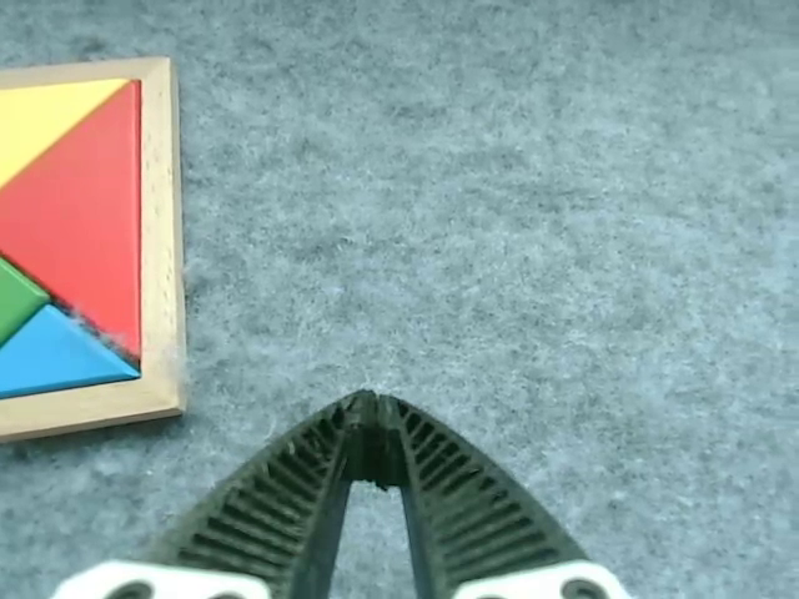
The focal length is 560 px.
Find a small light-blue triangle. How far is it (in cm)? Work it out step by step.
Pixel: (51, 355)
Edges: (58, 309), (70, 387)
Size in pixels = sqrt((70 - 58)^2 + (387 - 309)^2) = 79 px
Physical size: about 2.2 cm
Depth = focal length * physical size / size in pixels = 560 * 2.2 / 79 = 15.6 cm
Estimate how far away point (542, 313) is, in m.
0.17
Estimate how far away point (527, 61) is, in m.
0.21
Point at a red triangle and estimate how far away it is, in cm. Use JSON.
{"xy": [70, 211], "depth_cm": 16.5}
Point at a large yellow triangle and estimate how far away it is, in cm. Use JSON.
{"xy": [38, 115], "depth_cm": 17.6}
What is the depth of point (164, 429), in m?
0.15
